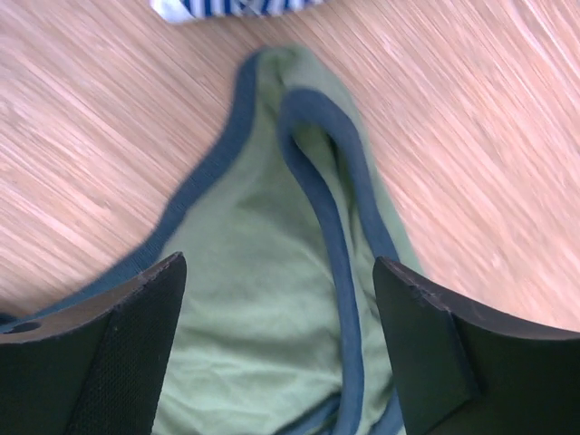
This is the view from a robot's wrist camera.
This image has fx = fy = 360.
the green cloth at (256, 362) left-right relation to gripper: left
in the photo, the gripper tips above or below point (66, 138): below
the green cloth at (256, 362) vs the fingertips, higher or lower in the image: lower
